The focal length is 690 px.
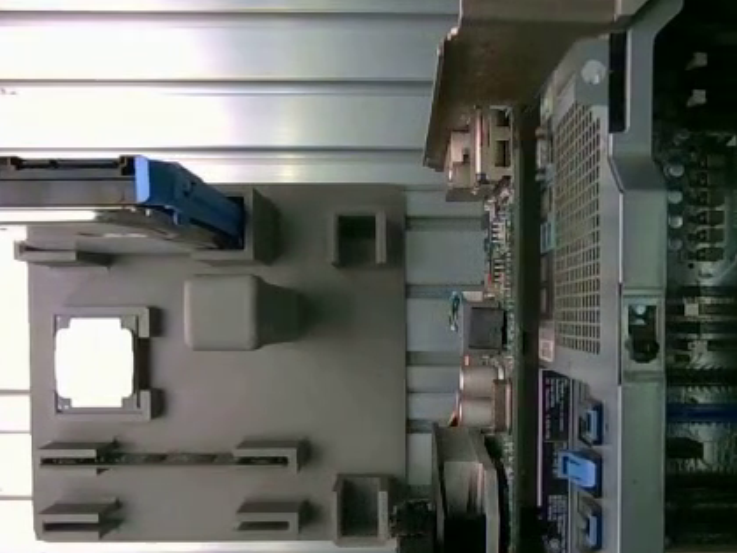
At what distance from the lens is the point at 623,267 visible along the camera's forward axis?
234mm

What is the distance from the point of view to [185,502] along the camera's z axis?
1.325ft

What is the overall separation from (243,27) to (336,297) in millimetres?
168

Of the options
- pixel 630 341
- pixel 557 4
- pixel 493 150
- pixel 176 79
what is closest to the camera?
pixel 557 4

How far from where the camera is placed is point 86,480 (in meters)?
0.408

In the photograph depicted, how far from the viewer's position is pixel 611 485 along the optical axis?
0.785 feet

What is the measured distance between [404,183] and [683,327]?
179 mm

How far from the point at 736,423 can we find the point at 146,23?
1.358ft

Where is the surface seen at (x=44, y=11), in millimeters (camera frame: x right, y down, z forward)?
(-190, -155, 436)

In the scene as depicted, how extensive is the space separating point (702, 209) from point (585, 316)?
146 millimetres

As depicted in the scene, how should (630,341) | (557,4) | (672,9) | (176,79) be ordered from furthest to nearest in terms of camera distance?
(176,79) > (672,9) > (630,341) > (557,4)

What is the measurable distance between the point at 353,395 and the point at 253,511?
8.5 centimetres

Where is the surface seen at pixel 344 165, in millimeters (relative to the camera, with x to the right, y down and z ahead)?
(-13, -64, 415)

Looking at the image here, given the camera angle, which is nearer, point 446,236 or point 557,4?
point 557,4

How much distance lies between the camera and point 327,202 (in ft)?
1.346

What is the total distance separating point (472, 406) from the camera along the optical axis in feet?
0.493

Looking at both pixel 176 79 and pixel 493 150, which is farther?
pixel 176 79

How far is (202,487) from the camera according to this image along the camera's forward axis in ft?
1.324

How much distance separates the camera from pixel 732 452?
1.215ft

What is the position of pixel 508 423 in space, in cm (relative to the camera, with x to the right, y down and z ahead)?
(2.9, 3.1, 14.0)

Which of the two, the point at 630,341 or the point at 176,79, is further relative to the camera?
the point at 176,79

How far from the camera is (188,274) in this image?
0.411 meters

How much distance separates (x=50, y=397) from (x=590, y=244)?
31.5cm
